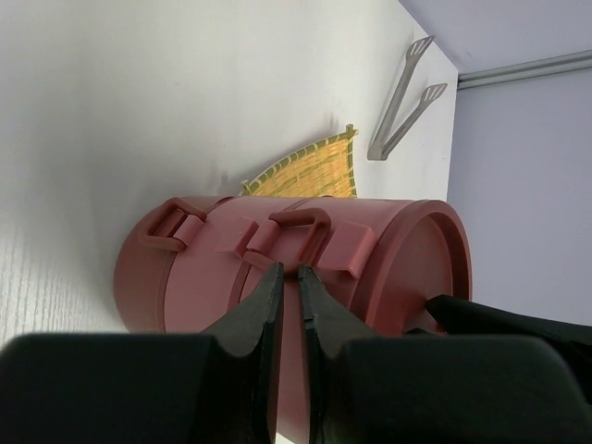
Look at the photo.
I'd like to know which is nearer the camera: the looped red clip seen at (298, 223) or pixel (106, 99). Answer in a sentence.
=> In the comparison between the looped red clip seen at (298, 223) and pixel (106, 99), the closer to the camera is the looped red clip seen at (298, 223).
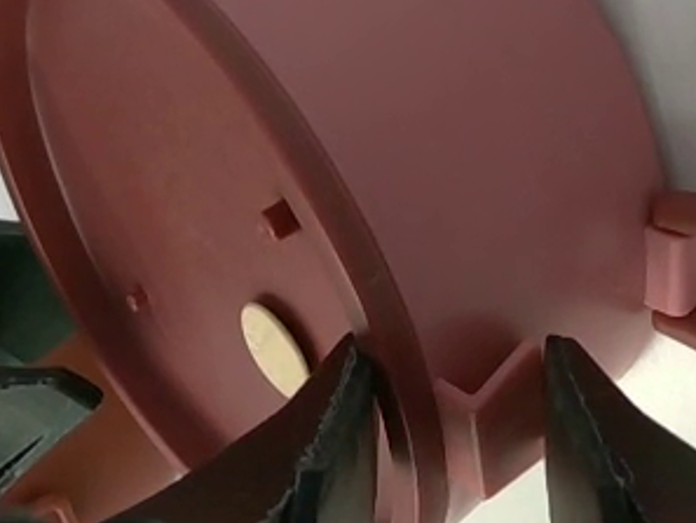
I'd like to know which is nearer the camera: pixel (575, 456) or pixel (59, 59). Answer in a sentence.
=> In the comparison between pixel (575, 456) and pixel (59, 59), the closer to the camera is pixel (575, 456).
